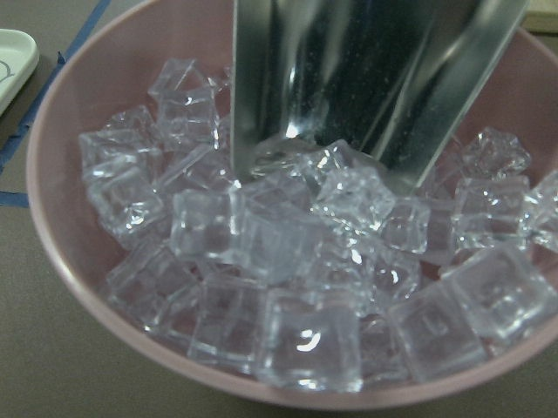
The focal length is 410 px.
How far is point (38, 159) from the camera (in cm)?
14.5
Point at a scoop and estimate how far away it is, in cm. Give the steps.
Location: (382, 76)
Endpoints: (233, 97), (475, 97)
Span in the image = 475 − 233 = 242 px
True span ≈ 10.1 cm
Distance from the camera = focal length × true span / span in the image = 410 × 10.1 / 242 = 17.1 cm
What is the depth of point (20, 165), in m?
0.256
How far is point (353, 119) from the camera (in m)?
0.196
